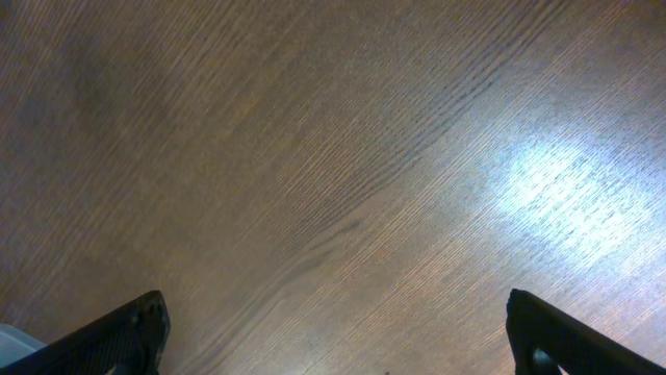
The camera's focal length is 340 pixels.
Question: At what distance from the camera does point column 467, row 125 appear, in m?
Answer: It's about 0.272 meters away.

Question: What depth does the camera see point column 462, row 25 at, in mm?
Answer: Roughly 252 millimeters.

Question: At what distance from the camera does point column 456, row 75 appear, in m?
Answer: Around 0.262 meters.

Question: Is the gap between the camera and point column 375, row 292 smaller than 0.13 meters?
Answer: No

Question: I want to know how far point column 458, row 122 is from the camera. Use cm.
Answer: That's 27.2 centimeters.

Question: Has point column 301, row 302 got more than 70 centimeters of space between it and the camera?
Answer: No

